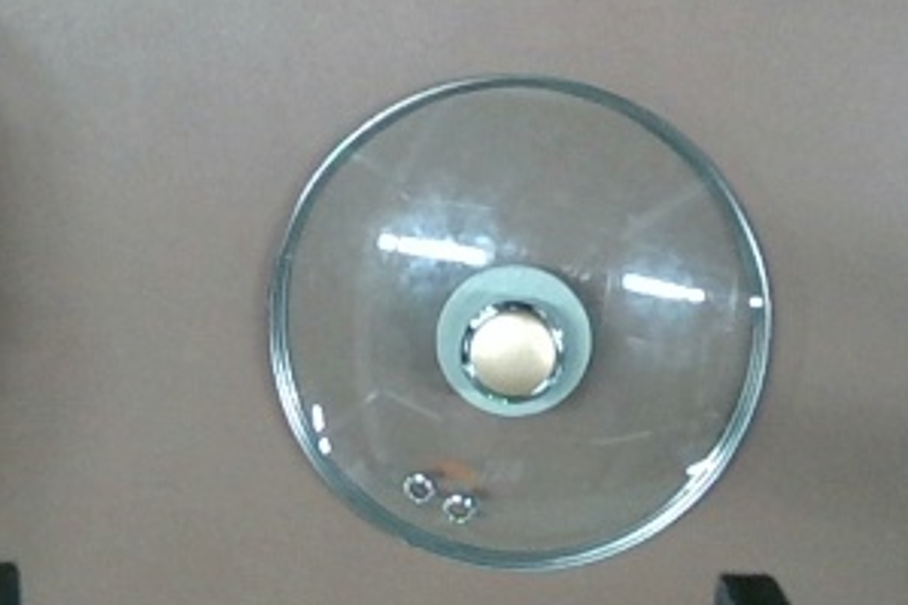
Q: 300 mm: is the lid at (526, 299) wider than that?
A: no
